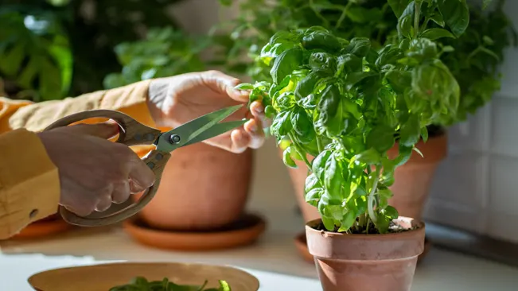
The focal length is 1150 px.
Q: The terracotta saucer at pixel (198, 238) or the scissors, which one's closer?
A: The scissors is nearer the lens.
Q: Give me the longest visible dimension of the scissors. (in meters)
A: Somewhere around 0.22 metres.
Q: Taking depth into account, what's the distance between the scissors at pixel (151, 157) and the terracotta saucer at pixel (198, 238) (meters)?
A: Best guess: 0.32 metres.
